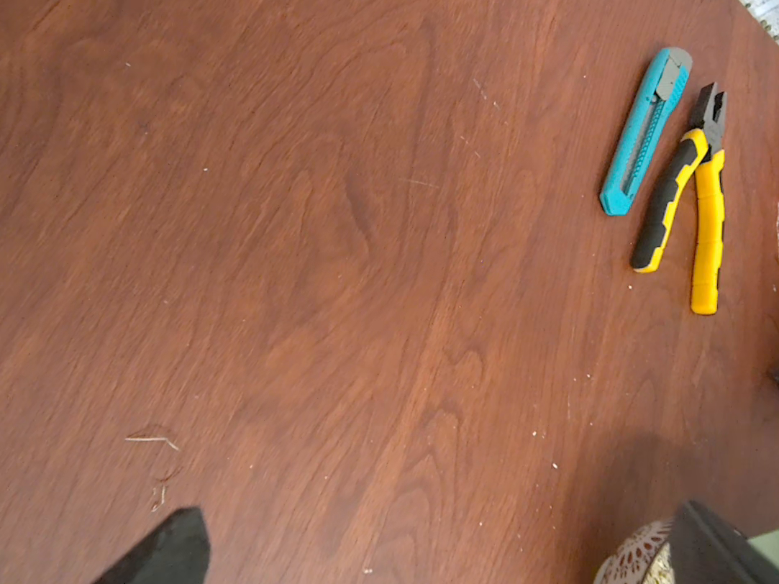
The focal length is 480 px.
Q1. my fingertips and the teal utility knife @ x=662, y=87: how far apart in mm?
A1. 353 mm

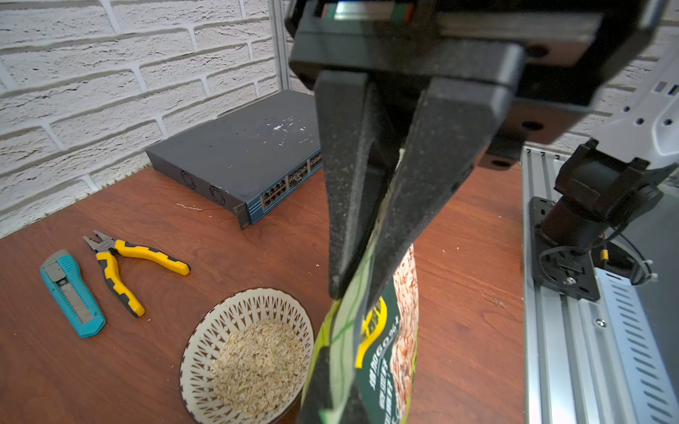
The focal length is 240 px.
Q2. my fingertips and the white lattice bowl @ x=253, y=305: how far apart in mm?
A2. 192 mm

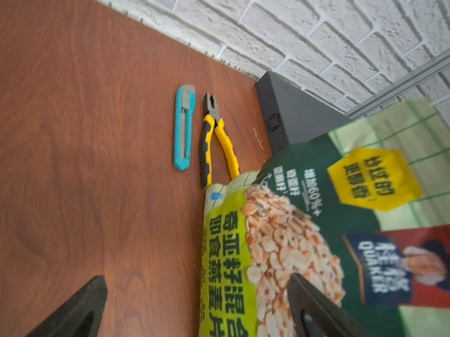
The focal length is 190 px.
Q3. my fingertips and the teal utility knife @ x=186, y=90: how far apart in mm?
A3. 297 mm

